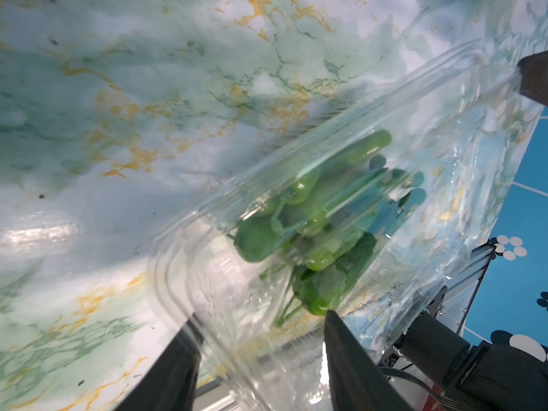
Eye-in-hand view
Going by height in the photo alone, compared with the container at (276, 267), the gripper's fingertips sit lower.
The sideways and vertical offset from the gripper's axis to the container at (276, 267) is 13 mm to the right and 23 mm down.
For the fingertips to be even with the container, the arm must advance 55 mm.
